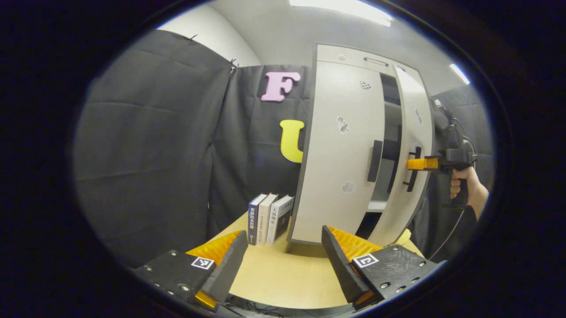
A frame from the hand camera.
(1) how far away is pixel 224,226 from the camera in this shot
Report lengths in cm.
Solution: Pixel 224,226 appears at a camera distance of 109 cm.
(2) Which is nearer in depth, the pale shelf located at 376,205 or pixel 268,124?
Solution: Looking at the pale shelf located at 376,205 and pixel 268,124, what sits nearer the lens is the pale shelf located at 376,205.
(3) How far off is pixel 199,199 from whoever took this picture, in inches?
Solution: From where the picture was taken, pixel 199,199 is about 34 in away.
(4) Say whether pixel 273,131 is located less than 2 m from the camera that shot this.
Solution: yes
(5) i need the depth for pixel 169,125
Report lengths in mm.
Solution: The estimated depth of pixel 169,125 from the camera is 614 mm.
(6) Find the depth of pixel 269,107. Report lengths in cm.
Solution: The z-distance from the camera to pixel 269,107 is 101 cm.
